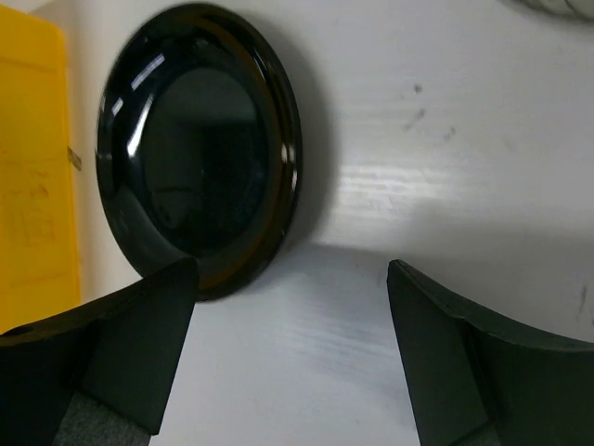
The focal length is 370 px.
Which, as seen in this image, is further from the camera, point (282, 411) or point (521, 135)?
point (282, 411)

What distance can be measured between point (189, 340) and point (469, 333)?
186 millimetres

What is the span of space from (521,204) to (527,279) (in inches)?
1.02

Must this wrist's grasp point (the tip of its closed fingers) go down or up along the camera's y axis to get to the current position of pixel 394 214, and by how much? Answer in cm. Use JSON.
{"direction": "up", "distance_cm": 2.2}

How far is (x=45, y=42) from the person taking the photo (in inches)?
9.81

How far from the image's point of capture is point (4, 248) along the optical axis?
0.234m

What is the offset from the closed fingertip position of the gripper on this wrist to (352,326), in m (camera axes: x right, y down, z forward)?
(0.027, 0.028, 0.014)

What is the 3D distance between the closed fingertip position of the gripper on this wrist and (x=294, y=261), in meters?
0.027

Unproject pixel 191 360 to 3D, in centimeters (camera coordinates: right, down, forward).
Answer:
(-7.0, 8.6, 22.3)

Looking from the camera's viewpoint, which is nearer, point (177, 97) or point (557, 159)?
point (557, 159)

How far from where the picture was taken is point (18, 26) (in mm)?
234

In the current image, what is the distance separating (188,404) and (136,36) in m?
0.217

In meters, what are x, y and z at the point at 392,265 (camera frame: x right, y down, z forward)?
(0.034, 0.017, 0.142)

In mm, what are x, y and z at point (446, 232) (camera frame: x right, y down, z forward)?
(54, 5, 138)

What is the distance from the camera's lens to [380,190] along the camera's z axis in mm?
151

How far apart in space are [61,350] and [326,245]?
0.374 ft

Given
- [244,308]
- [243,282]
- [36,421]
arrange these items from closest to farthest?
[36,421] < [243,282] < [244,308]

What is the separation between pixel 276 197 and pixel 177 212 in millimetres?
81

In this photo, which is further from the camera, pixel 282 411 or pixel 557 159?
pixel 282 411

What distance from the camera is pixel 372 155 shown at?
5.93 inches

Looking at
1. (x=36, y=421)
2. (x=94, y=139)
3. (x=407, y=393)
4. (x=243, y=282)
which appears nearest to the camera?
(x=36, y=421)

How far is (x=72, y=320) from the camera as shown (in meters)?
0.082

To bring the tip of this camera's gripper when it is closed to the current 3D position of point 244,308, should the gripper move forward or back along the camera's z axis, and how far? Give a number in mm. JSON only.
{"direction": "forward", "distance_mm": 47}

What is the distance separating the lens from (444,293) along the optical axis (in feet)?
0.337

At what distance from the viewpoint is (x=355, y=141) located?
0.154 meters

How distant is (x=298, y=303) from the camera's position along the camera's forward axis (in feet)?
0.582

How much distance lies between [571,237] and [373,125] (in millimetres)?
80
